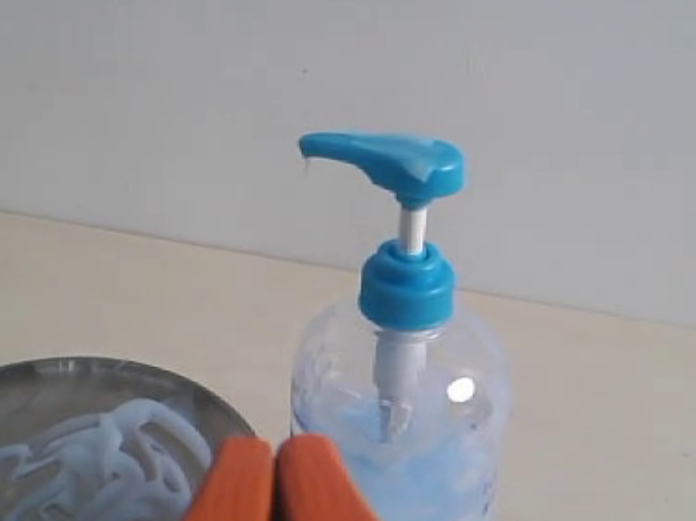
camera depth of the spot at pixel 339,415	35.2 centimetres
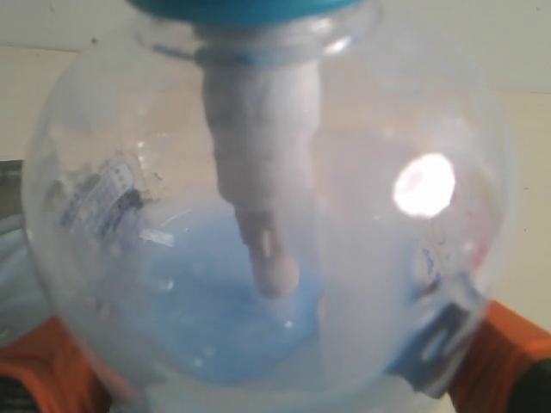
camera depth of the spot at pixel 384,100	36.7 centimetres
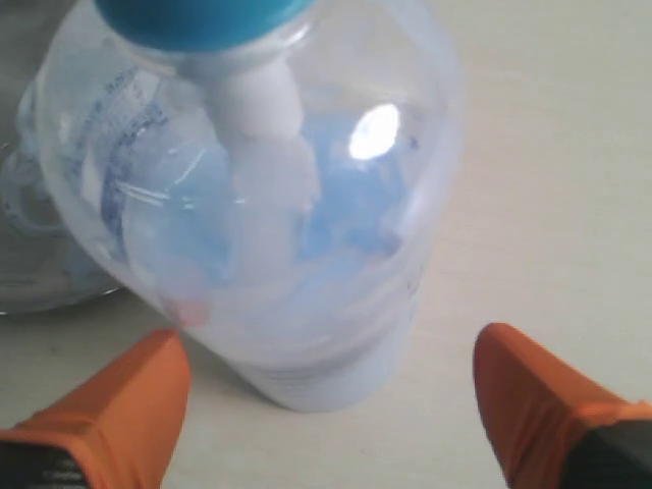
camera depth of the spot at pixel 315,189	8.7 centimetres
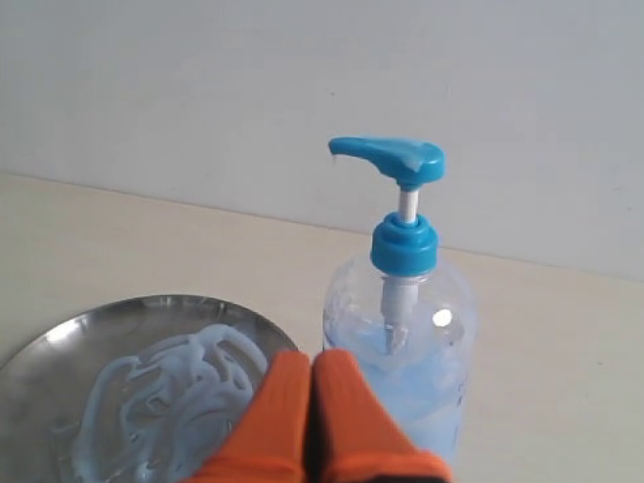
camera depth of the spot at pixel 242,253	70.3 centimetres
